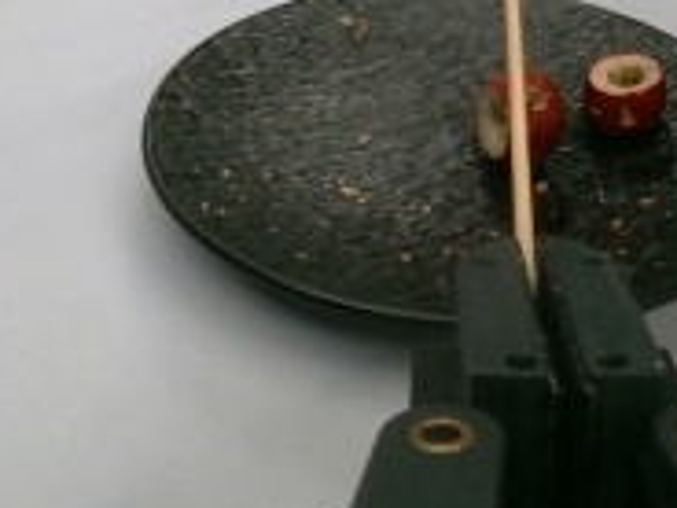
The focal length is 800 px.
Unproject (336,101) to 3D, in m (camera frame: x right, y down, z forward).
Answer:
(0.000, -0.055, 0.292)

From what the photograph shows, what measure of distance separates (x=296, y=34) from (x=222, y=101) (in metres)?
0.055

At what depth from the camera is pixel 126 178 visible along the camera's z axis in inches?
10.93

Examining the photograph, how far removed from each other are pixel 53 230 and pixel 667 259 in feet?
0.602

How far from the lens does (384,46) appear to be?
319mm

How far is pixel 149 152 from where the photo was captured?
247 mm

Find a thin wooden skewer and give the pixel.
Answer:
(513, 42)

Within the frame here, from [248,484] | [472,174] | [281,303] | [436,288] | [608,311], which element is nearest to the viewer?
[608,311]

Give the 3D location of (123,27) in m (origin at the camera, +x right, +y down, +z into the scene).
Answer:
(-0.093, -0.100, 0.366)

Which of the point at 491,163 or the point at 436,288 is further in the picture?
the point at 491,163

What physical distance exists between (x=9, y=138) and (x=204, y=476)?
16.9cm

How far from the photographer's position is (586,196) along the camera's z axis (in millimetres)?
247

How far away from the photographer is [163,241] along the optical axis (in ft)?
0.826

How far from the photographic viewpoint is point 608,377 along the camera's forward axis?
0.074 meters

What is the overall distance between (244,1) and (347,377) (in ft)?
0.782

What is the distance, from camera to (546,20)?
1.067ft

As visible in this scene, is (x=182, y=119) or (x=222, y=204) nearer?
(x=222, y=204)

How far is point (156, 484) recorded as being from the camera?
0.607 ft
